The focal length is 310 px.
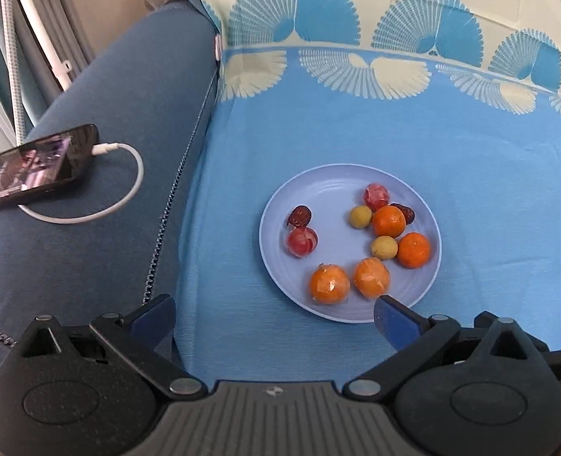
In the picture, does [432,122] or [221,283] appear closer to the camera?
[221,283]

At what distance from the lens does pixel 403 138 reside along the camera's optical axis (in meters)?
0.429

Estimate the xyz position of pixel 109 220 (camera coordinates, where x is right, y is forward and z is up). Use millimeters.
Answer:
(-144, 227, 6)

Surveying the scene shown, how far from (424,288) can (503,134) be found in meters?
0.375

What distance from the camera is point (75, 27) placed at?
0.608 meters

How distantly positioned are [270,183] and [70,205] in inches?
9.81

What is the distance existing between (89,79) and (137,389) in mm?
397

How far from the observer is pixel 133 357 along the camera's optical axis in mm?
68

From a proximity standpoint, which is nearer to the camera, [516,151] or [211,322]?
[211,322]

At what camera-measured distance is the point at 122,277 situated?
0.235m

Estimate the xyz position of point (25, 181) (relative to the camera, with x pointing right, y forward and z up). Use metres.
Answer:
(-0.215, 0.188, 0.038)

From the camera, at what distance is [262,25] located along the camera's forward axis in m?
0.501

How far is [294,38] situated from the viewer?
526 mm

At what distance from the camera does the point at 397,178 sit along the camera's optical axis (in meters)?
0.388

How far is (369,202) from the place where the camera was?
0.342m

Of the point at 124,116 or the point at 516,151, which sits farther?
the point at 516,151

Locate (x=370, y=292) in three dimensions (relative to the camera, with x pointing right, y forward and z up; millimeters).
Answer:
(88, 283, -63)

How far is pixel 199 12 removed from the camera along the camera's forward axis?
1.577 feet

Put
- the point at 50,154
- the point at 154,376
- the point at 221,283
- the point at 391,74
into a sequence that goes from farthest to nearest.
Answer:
1. the point at 391,74
2. the point at 221,283
3. the point at 50,154
4. the point at 154,376

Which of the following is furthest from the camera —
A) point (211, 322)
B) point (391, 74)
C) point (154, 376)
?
point (391, 74)

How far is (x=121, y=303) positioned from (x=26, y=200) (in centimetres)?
12.3

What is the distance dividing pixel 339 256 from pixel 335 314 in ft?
0.219

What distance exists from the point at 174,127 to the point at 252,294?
8.91 inches
